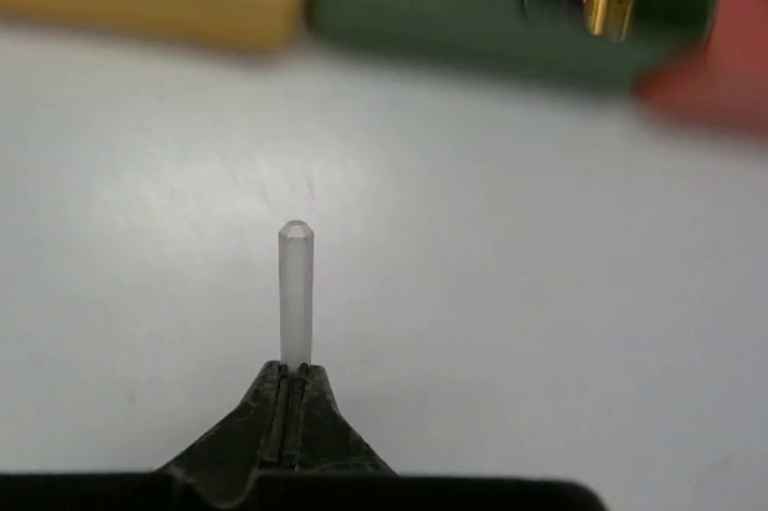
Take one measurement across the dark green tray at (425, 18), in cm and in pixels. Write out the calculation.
True size ≈ 17.6 cm
Opposite edges: (310, 21), (709, 21)
Size in pixels = 709 - 310 = 399 px
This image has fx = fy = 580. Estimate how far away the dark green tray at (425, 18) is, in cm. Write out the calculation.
Depth = focal length · true size / size in pixels = 580 · 17.6 / 399 = 25.6 cm
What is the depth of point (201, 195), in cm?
27.7
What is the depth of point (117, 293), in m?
0.276
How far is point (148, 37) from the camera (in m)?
0.271
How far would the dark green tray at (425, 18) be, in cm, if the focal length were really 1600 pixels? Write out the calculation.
Depth = focal length · true size / size in pixels = 1600 · 17.6 / 399 = 70.6 cm
